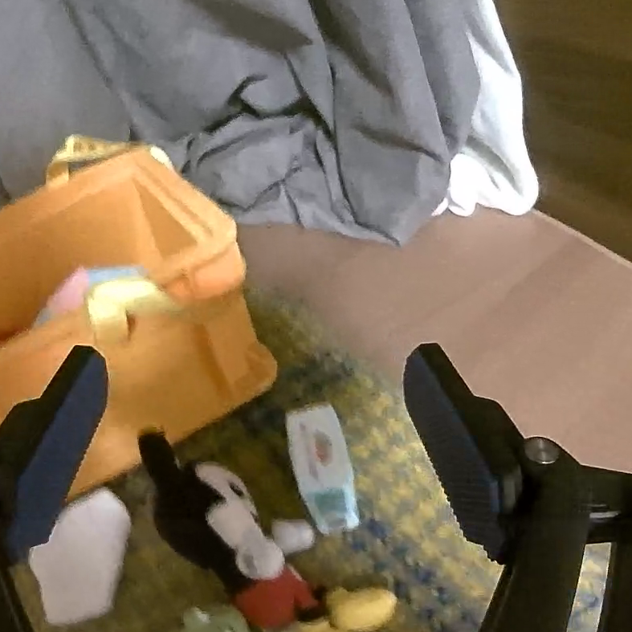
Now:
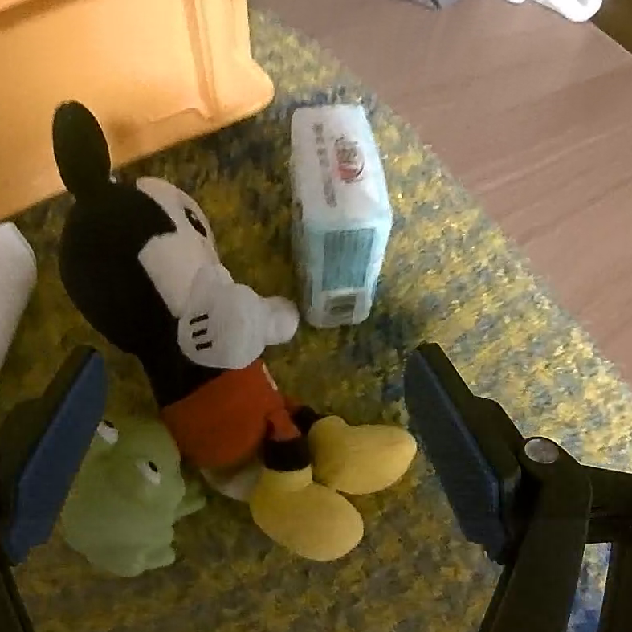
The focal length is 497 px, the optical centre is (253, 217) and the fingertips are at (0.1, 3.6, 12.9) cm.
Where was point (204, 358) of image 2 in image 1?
[252, 574]
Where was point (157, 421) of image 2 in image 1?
[231, 605]
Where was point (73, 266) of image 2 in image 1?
[160, 521]
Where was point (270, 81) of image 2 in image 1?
[273, 359]
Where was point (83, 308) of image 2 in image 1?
[170, 542]
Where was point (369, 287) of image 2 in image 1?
[352, 511]
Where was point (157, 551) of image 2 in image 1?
out of view
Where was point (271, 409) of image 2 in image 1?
[298, 592]
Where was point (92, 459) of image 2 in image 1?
[195, 631]
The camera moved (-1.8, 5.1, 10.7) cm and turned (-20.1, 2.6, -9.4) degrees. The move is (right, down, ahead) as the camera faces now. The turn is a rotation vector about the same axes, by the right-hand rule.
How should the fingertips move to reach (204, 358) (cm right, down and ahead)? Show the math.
Same point in image 1: (252, 574)
Lens distortion: too large to triangulate
Depth by eye ≈ 11.2 cm
Right of the camera = (x - centre x) × depth / focal length = (204 - 253) × 11.2 / 497 = -1.1 cm
Down from the camera = (y - centre y) × depth / focal length = (358 - 217) × 11.2 / 497 = 3.2 cm
From the fingertips = (right, down, depth) - fingertips = (-1.1, 3.2, 11.2) - (0.1, 3.6, 12.9) = (-1.2, -0.4, -1.7) cm
Is that point where the fingertips would close? yes
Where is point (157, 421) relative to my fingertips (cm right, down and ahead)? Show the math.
Same point in image 1: (231, 605)
Lens distortion: too large to triangulate
Depth by eye ≈ 14.5 cm
Right of the camera ≈ -3.0 cm
Down from the camera ≈ 6.4 cm
From the fingertips = (right, down, depth) - fingertips = (-3.0, 6.4, 14.5) - (0.1, 3.6, 12.9) = (-3.1, 2.8, 1.6) cm
Is that point where the fingertips would close? no
